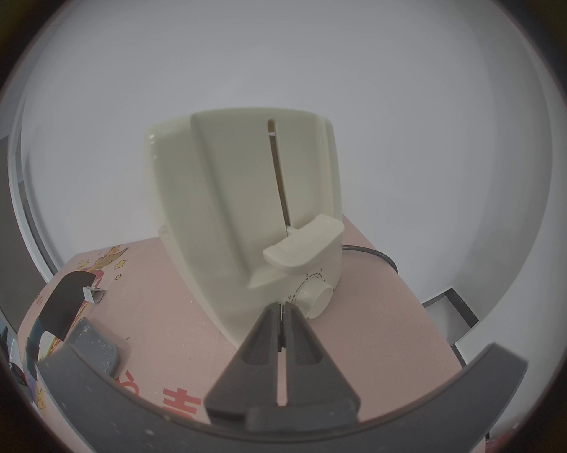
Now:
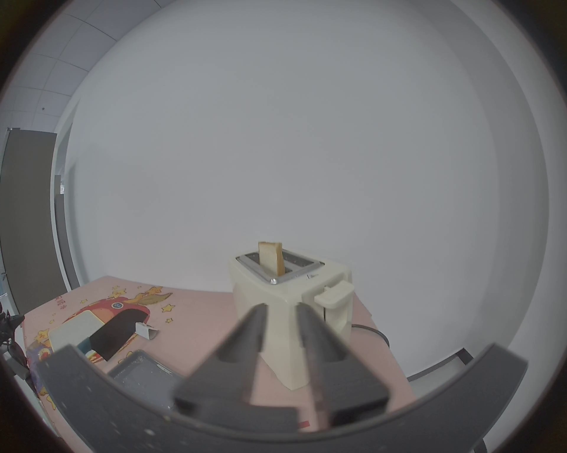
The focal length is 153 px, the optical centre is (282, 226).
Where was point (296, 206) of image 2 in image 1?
[252, 98]
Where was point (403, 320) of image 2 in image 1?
[398, 249]
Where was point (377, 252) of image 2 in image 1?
[367, 158]
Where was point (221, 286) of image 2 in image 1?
hidden
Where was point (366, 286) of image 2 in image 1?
[354, 204]
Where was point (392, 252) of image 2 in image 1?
[385, 159]
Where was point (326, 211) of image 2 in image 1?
[293, 101]
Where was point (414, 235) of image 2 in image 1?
[411, 142]
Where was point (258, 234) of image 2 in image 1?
hidden
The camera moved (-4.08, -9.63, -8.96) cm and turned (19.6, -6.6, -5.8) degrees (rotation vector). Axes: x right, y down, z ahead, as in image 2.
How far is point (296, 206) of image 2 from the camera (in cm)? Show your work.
Match in image 1: (252, 98)
Lens distortion: too large to triangulate
Estimated depth ≈ 39.0 cm
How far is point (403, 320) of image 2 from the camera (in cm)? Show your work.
Match in image 1: (398, 249)
Lens distortion: too large to triangulate
Estimated depth ≈ 38.9 cm
